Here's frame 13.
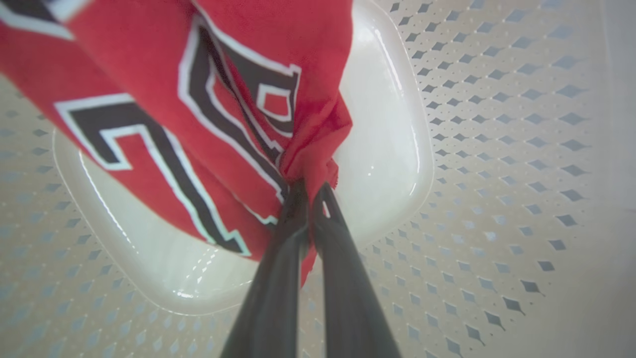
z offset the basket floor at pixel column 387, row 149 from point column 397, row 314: 2.1 inches.
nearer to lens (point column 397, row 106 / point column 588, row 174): Point column 588, row 174.
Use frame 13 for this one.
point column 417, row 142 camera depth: 8.3 inches.
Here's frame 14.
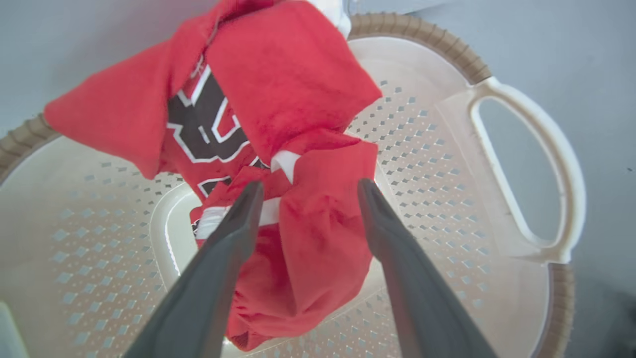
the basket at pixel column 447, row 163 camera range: 8.3 inches.
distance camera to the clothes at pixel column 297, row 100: 5.8 inches.
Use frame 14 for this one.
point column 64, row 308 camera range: 5.2 inches.
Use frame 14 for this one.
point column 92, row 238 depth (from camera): 6.3 inches.
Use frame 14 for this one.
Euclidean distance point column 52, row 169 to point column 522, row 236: 11.6 inches.
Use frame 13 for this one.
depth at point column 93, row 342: 5.0 inches.
